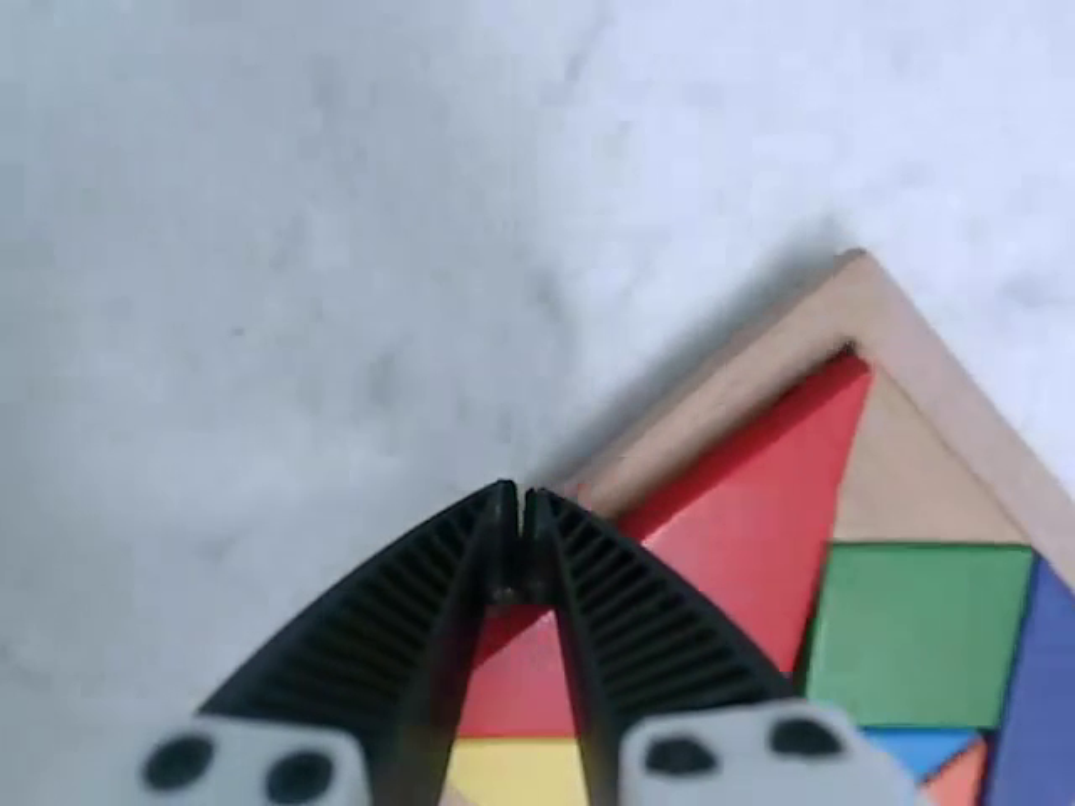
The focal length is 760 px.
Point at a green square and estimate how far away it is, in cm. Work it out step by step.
Location: (921, 628)
Edge pixels: (808, 632), (1016, 639)
Apparent size = √((1016 − 808)² + (639 − 632)²) = 208 px
Actual size ≈ 3.8 cm
Distance = focal length × actual size / apparent size = 760 × 3.8 / 208 = 13.9 cm
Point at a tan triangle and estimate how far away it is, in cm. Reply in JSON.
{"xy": [907, 487], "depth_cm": 12.9}
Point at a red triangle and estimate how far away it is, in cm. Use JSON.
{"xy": [749, 512], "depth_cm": 12.7}
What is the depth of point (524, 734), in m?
0.138
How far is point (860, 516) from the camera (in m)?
0.130
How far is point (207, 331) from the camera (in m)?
0.122
